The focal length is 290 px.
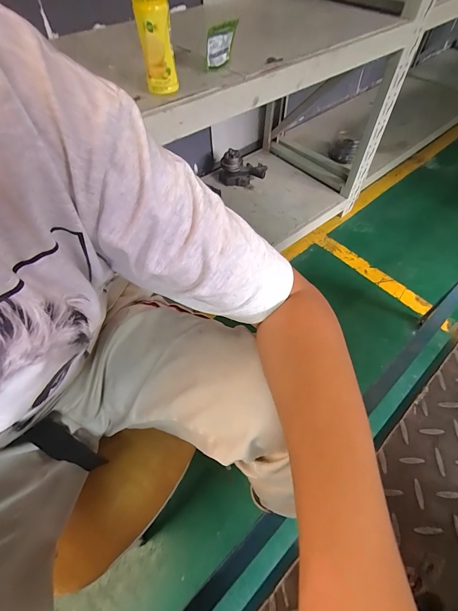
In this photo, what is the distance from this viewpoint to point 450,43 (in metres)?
1.899

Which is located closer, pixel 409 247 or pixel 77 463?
pixel 77 463

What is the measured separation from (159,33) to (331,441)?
0.686 meters

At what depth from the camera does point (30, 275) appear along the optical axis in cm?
19.8

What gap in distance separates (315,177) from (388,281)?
61.7 cm

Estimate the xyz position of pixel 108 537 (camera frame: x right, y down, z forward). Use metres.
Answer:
(-0.187, 0.359, 0.452)

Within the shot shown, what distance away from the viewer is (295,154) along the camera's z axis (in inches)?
58.69

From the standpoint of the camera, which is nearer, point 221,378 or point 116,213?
point 116,213

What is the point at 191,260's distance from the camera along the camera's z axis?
21.2cm

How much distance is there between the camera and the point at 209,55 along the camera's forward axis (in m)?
0.649

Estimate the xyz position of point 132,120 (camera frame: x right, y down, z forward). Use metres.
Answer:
(-0.058, -0.111, 0.176)

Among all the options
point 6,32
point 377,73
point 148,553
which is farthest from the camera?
point 377,73

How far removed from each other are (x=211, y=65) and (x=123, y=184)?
26.72 inches

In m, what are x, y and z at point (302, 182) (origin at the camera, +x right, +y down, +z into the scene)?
(0.356, -0.600, 1.425)

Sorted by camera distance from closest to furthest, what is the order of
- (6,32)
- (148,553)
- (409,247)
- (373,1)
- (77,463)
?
(6,32) < (77,463) < (148,553) < (373,1) < (409,247)

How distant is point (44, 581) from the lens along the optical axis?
32.0cm

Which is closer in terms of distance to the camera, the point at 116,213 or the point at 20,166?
the point at 20,166

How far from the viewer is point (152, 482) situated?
19.86 inches

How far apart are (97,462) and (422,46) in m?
2.464

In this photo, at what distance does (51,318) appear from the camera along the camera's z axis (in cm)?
20.6

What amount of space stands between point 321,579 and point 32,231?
234 millimetres

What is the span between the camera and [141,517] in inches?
18.64

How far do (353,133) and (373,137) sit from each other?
1.164 ft
